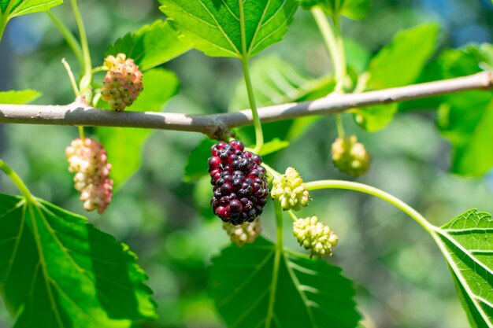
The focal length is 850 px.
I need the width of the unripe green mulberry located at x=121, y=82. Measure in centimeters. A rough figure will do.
1 centimeter
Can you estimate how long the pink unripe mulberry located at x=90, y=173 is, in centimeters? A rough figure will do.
2 centimeters
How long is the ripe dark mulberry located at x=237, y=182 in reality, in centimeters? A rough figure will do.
2 centimeters
